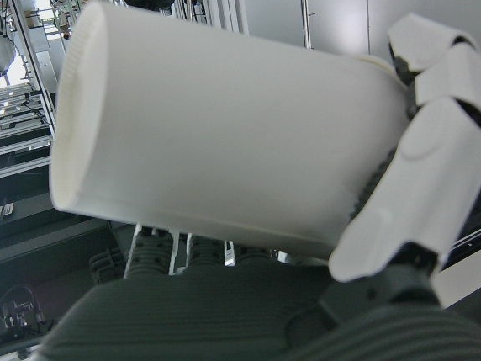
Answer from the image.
Any idea how wide the white cup is, in mm?
Answer: roughly 66 millimeters
How long is the white cup, measured along its longest visible side, in mm?
Answer: Around 110 millimeters, longest side.
what depth is the white cup at
In mm, please.
Answer: Roughly 110 millimeters.
